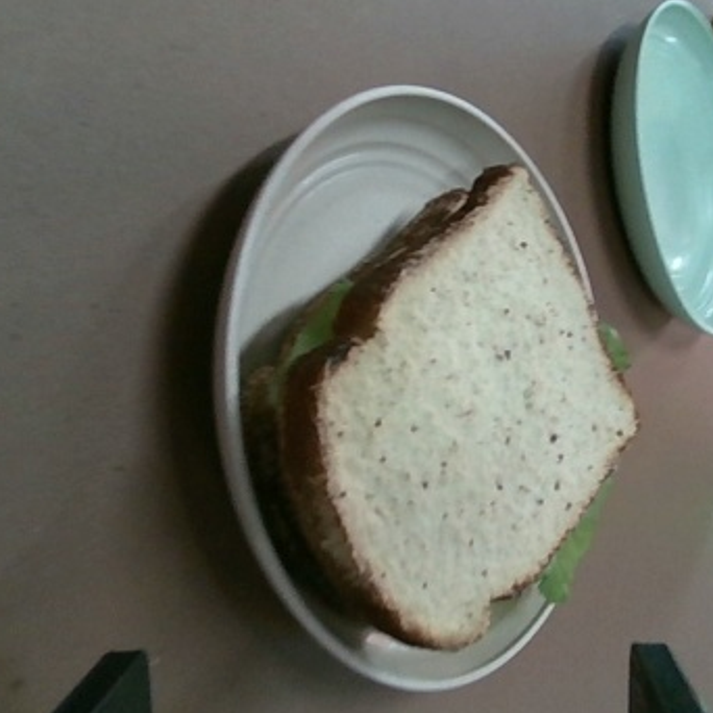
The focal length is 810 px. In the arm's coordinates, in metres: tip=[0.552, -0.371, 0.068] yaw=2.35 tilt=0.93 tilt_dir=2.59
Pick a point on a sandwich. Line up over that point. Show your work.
Sandwich: at (443, 418)
Going straight down, the gripper lands at: (165, 618)
Error right in the picture ≈ 0.063 m
Error up in the picture ≈ 0.052 m
Picture right, in the arm's axes = (cos(yaw), sin(yaw)) = (cos(2.35), sin(2.35)) = (-0.703, 0.711)
Picture up, in the arm's axes = (-sin(yaw), cos(yaw)) = (-0.711, -0.703)
Move = error right × picture right + error up × picture up = 0.063 × (-0.703, 0.711) + 0.052 × (-0.711, -0.703) = (-0.081, 0.008) m
New position = tip + move = (0.552, -0.371) + (-0.081, 0.008) = (0.471, -0.363) m
Distance to move = √((-0.081)² + 0.008²) = 0.081 m
Lined up already (within 0.02 m)? 0.081 ≥ 0.02, so no
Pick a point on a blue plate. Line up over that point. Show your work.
Blue plate: at (686, 194)
Going straight down, the gripper lands at: (165, 618)
Error right in the picture ≈ 0.381 m
Error up in the picture ≈ 0.203 m
Picture right, in the arm's axes = (cos(yaw), sin(yaw)) = (cos(2.35), sin(2.35)) = (-0.703, 0.711)
Picture up, in the arm's axes = (-sin(yaw), cos(yaw)) = (-0.711, -0.703)
Move = error right × picture right + error up × picture up = 0.381 × (-0.703, 0.711) + 0.203 × (-0.711, -0.703) = (-0.412, 0.128) m
New position = tip + move = (0.552, -0.371) + (-0.412, 0.128) = (0.140, -0.243) m
Distance to move = √((-0.412)² + 0.128²) = 0.431 m
Lined up already (within 0.02 m)? 0.431 ≥ 0.02, so no
